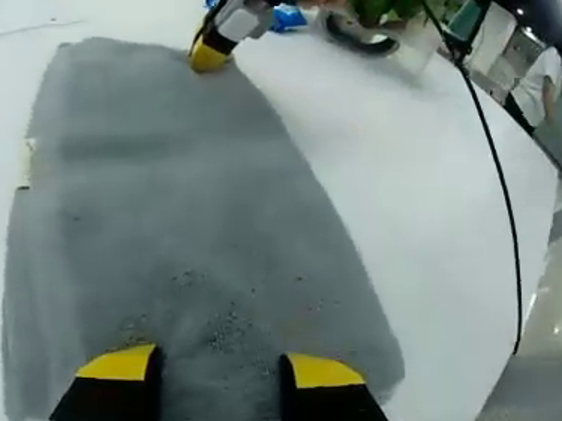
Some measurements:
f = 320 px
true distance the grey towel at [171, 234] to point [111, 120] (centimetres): 10
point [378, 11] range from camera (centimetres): 46
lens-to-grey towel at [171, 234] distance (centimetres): 14
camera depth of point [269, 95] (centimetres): 30
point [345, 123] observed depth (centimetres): 31
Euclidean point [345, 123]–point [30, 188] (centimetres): 28
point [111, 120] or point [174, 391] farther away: point [111, 120]
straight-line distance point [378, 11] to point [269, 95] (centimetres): 35
